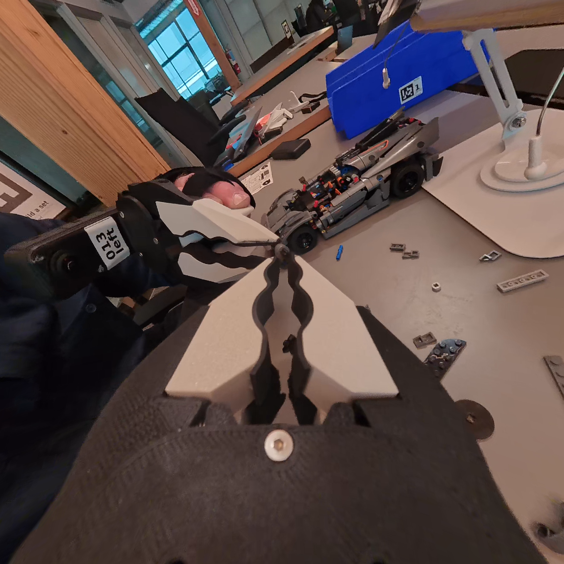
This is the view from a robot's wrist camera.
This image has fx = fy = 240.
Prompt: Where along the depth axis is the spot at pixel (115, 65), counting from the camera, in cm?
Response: 352.1 centimetres

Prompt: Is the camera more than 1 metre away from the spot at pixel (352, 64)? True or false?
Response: false

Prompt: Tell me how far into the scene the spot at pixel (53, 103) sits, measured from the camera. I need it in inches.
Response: 21.5 inches

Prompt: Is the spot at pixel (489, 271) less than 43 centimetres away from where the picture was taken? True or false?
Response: true

